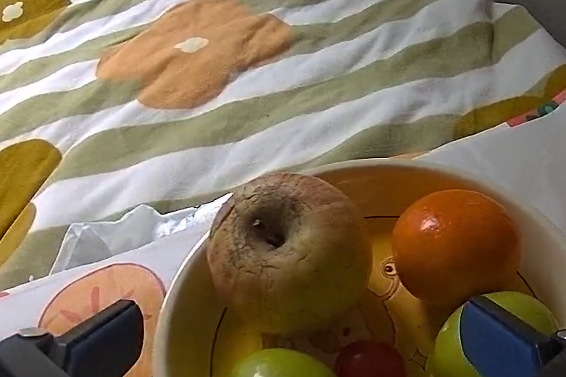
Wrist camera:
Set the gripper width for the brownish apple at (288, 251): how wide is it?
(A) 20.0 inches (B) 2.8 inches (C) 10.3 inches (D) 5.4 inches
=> B
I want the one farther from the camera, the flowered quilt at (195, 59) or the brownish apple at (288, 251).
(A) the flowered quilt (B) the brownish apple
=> A
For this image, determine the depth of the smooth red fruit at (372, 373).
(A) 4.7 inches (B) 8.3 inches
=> B
